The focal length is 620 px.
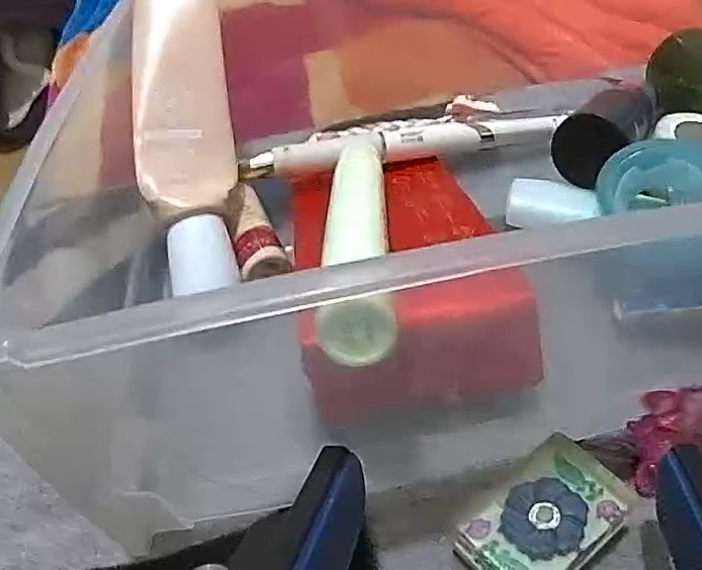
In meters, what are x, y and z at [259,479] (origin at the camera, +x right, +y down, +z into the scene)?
(-0.021, 0.041, 0.128)

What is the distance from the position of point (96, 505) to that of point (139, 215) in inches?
3.40

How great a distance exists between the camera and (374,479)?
0.454 feet

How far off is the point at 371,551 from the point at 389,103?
0.17m

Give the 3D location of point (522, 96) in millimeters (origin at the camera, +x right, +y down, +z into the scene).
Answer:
(69, -79, 244)

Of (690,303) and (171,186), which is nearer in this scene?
(690,303)

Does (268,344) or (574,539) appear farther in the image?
(574,539)

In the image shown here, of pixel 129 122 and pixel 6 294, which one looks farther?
pixel 129 122

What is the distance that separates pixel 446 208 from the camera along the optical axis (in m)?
0.18

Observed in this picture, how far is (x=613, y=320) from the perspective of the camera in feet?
0.35

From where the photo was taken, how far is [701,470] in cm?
9.1

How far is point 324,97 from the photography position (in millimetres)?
235

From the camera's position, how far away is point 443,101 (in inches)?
9.58

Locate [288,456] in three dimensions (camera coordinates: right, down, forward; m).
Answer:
(-0.014, 0.034, 0.123)

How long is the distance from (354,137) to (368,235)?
7.6 cm

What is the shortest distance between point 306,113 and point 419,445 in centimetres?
15.2

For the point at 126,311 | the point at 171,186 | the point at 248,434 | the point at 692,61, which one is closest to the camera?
the point at 126,311

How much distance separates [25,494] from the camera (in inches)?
5.85

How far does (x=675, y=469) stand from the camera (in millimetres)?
94

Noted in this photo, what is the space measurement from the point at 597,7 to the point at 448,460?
0.608ft

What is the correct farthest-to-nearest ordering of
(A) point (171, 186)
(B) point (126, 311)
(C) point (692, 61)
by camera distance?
1. (C) point (692, 61)
2. (A) point (171, 186)
3. (B) point (126, 311)

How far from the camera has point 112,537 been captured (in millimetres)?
132

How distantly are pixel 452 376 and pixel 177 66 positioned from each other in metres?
0.14
